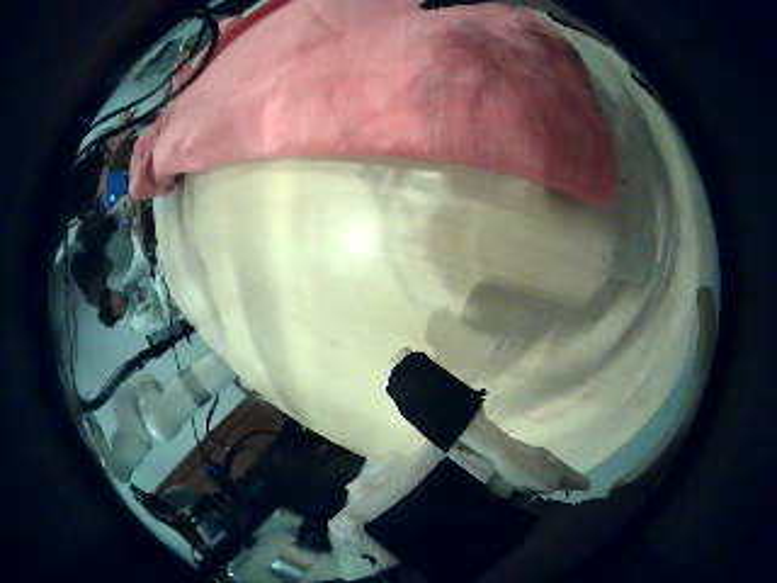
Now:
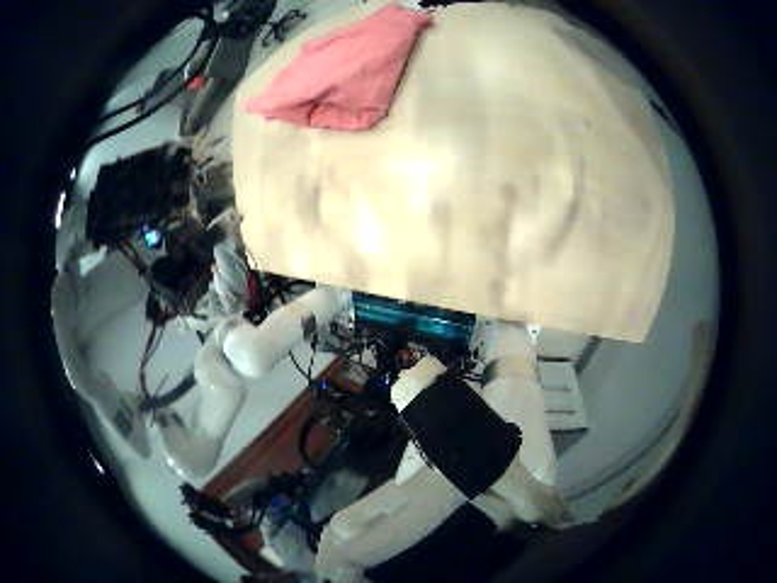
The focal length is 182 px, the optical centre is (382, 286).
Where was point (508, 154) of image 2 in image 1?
[382, 336]
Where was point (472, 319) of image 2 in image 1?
hidden
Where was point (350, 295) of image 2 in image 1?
hidden
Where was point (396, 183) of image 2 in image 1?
[233, 303]
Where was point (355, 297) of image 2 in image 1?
hidden
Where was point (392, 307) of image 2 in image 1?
hidden
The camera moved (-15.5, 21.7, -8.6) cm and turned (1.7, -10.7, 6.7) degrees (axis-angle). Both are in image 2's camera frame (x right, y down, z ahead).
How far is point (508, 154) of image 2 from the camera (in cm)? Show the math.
In image 1: (382, 336)
Lens distortion: too large to triangulate
Depth ≈ 18.7 cm
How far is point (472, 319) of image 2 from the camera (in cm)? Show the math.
In image 1: hidden, so can't triangulate
Depth ≈ 36.3 cm
